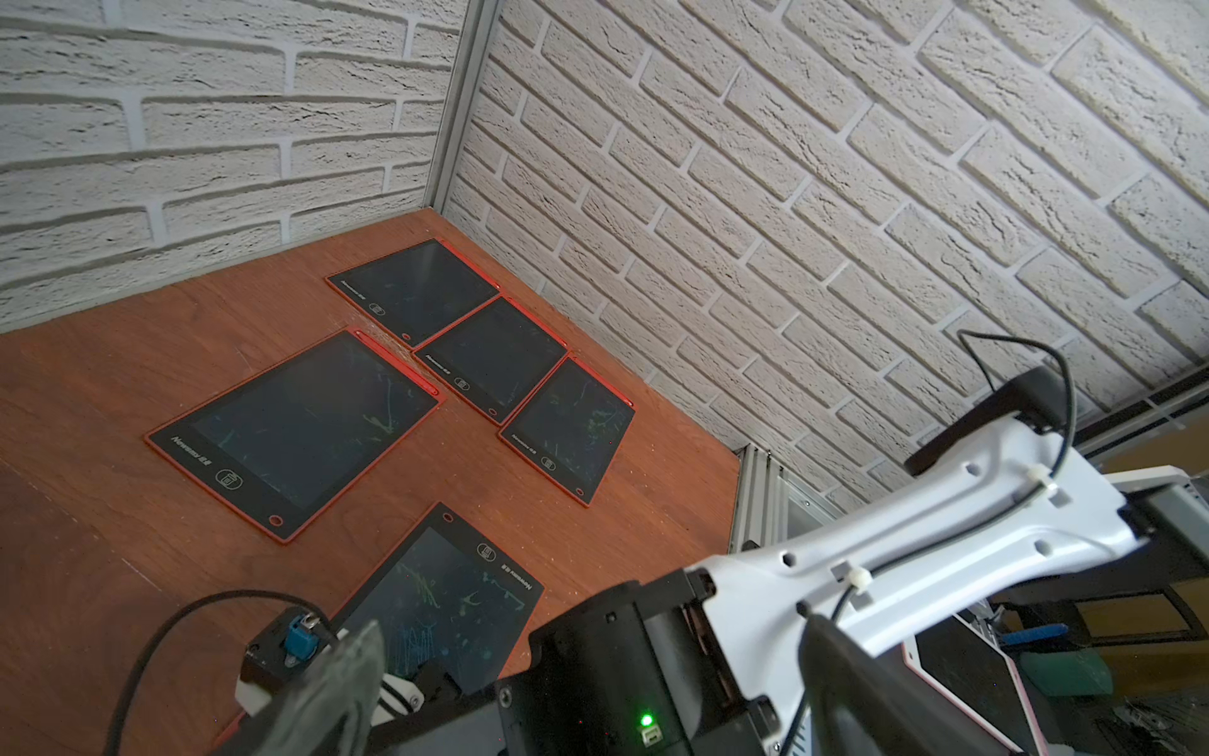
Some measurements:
breadth of the writing tablet near (291, 434) ... 145mm
